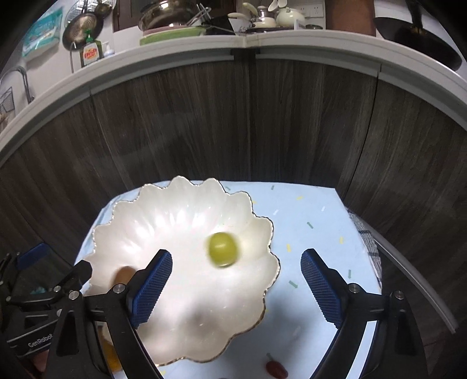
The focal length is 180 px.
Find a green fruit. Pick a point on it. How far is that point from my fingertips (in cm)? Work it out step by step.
Where the fingertips would meet: pixel (237, 250), depth ≈ 12.9 cm
Green fruit: pixel (222, 249), depth ≈ 24.4 cm
Forward = object depth - fingertip depth = 24.4 - 12.9 = 11.5 cm
Right of the fingertips ≈ -1.9 cm
Down from the fingertips ≈ 3.2 cm
Distance = √(forward² + right² + down²) = √(11.5² + (-1.9)² + 3.2²) = 12.1 cm
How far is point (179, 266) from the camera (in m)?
0.255
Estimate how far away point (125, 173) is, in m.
0.433
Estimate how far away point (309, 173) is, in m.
0.448
